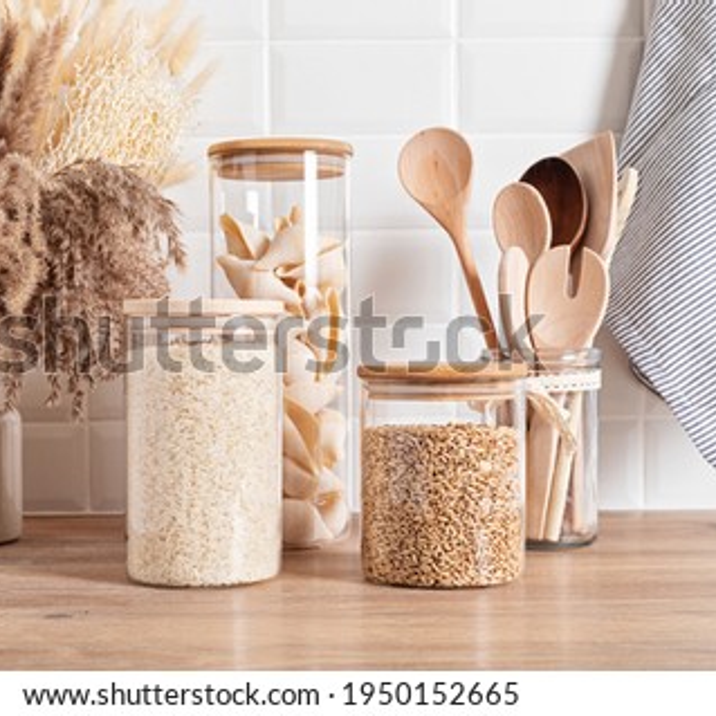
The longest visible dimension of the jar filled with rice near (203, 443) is 0.18 metres.
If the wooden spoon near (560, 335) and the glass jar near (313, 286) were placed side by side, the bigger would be the glass jar.
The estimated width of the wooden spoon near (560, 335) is 0.05 metres.
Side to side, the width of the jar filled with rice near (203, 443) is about 0.09 metres.
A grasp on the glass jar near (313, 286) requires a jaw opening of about 0.09 metres.
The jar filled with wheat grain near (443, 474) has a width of 0.10 metres.
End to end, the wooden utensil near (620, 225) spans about 0.27 metres.
